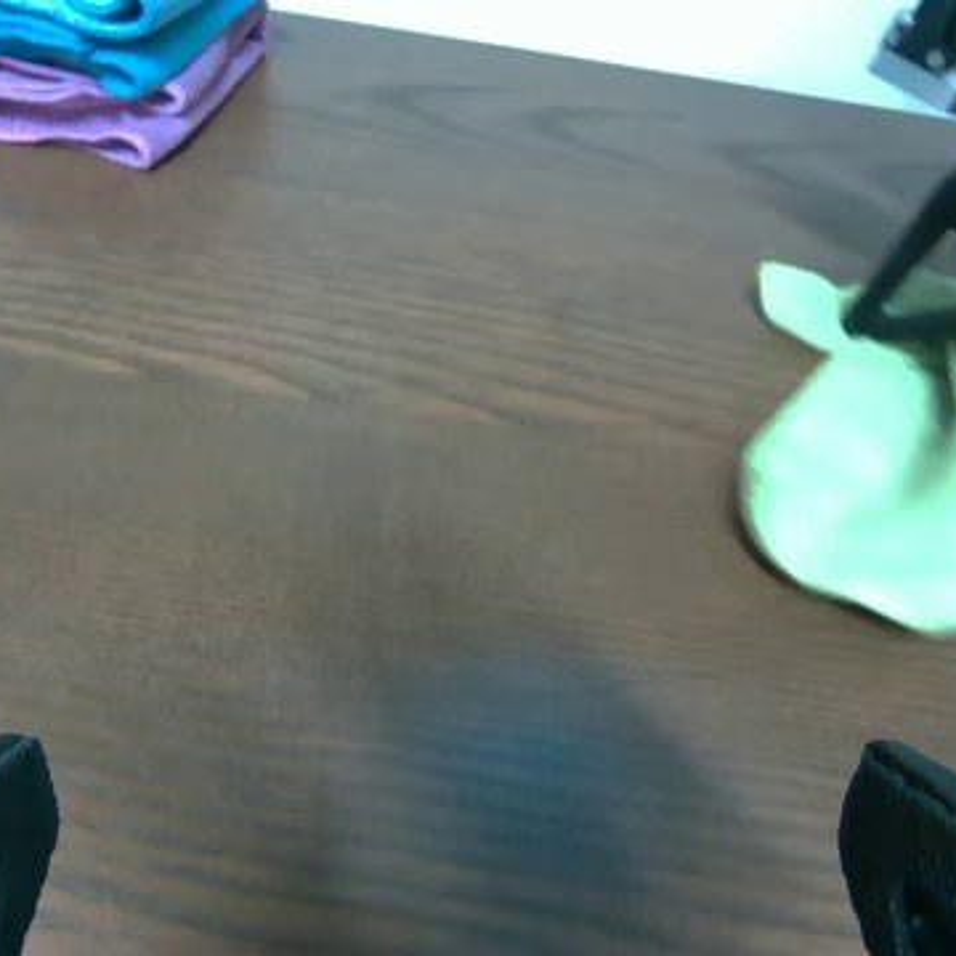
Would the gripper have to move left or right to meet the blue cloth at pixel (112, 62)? Left, no doubt.
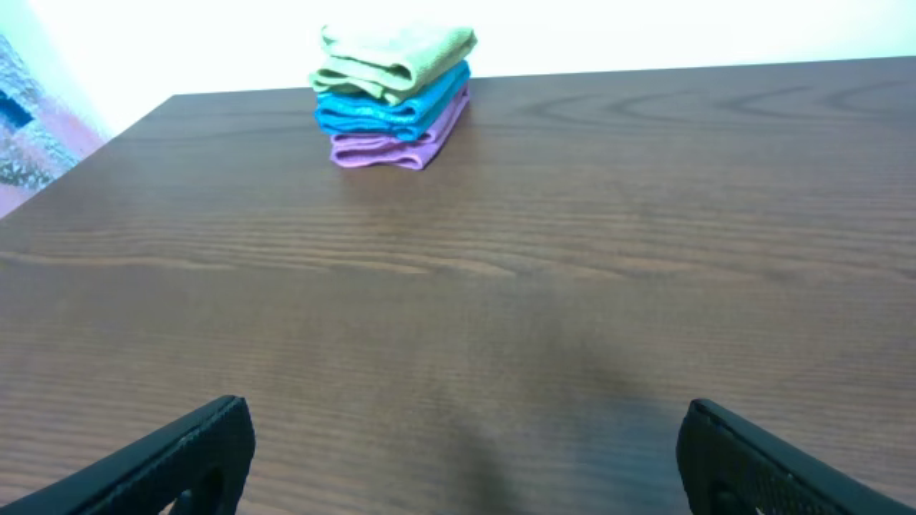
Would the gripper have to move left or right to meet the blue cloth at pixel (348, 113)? Left, no doubt.
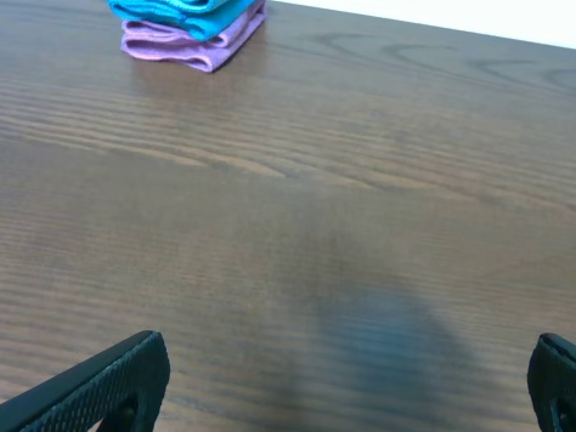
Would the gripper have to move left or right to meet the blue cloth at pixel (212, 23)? Left, no doubt.
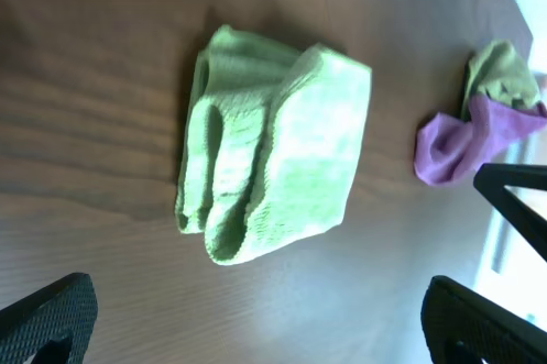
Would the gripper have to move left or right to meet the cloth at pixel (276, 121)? Right, no doubt.
